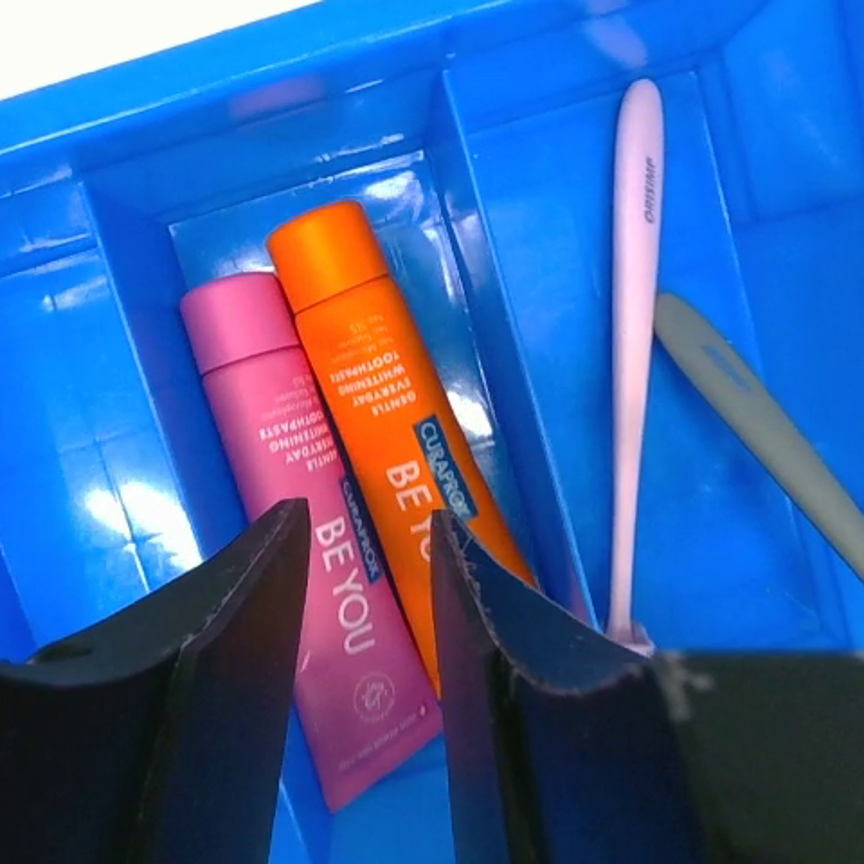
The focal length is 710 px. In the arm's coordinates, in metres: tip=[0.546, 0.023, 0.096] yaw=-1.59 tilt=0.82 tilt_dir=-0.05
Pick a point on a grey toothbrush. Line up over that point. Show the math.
Grey toothbrush: pixel (800, 477)
Going straight down, the gripper lands at: (369, 489)
Error right in the image ≈ 0.109 m
Error up in the image ≈ 0.007 m
Image right, in the arm's axes = (cos(yaw), sin(yaw)) = (cos(-1.59), sin(-1.59)) = (-0.019, -1.000)
Image up, in the arm's axes = (-sin(yaw), cos(yaw)) = (1.000, -0.019)
Move = error right · image right + error up · image up = 0.109 · (-0.019, -1.000) + 0.007 · (1.000, -0.019) = (0.005, -0.109) m
New position = tip + move = (0.546, 0.023) + (0.005, -0.109) = (0.551, -0.086) m
Length of the move = √(0.005² + (-0.109)²) = 0.109 m
Lined up already (within 0.02 m)? 0.109 ≥ 0.02, so no
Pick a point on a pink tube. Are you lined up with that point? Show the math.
Pink tube: pixel (269, 432)
Going straight down, the gripper lands at: (369, 489)
Error right in the image ≈ -0.027 m
Error up in the image ≈ 0.016 m
Image right, in the arm's axes = (cos(yaw), sin(yaw)) = (cos(-1.59), sin(-1.59)) = (-0.019, -1.000)
Image up, in the arm's axes = (-sin(yaw), cos(yaw)) = (1.000, -0.019)
Move = error right · image right + error up · image up = -0.027 · (-0.019, -1.000) + 0.016 · (1.000, -0.019) = (0.017, 0.027) m
New position = tip + move = (0.546, 0.023) + (0.017, 0.027) = (0.563, 0.050) m
Length of the move = √(0.017² + 0.027²) = 0.032 m
Lined up (within 0.02 m)? 0.032 ≥ 0.02, so no
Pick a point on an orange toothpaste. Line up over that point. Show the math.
Orange toothpaste: pixel (368, 378)
Going straight down, the gripper lands at: (369, 489)
Error right in the image ≈ -0.001 m
Error up in the image ≈ 0.031 m
Image right, in the arm's axes = (cos(yaw), sin(yaw)) = (cos(-1.59), sin(-1.59)) = (-0.019, -1.000)
Image up, in the arm's axes = (-sin(yaw), cos(yaw)) = (1.000, -0.019)
Move = error right · image right + error up · image up = -0.001 · (-0.019, -1.000) + 0.031 · (1.000, -0.019) = (0.031, 0.000) m
New position = tip + move = (0.546, 0.023) + (0.031, 0.000) = (0.577, 0.023) m
Length of the move = √(0.031² + 0.000²) = 0.031 m
Lined up already (within 0.02 m)? 0.031 ≥ 0.02, so no
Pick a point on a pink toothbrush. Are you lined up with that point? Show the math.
Pink toothbrush: pixel (634, 306)
Going straight down, the gripper lands at: (369, 489)
Error right in the image ≈ 0.077 m
Error up in the image ≈ 0.052 m
Image right, in the arm's axes = (cos(yaw), sin(yaw)) = (cos(-1.59), sin(-1.59)) = (-0.019, -1.000)
Image up, in the arm's axes = (-sin(yaw), cos(yaw)) = (1.000, -0.019)
Move = error right · image right + error up · image up = 0.077 · (-0.019, -1.000) + 0.052 · (1.000, -0.019) = (0.051, -0.078) m
New position = tip + move = (0.546, 0.023) + (0.051, -0.078) = (0.597, -0.055) m
Length of the move = √(0.051² + (-0.078)²) = 0.093 m
Lined up (within 0.02 m)? 0.093 ≥ 0.02, so no
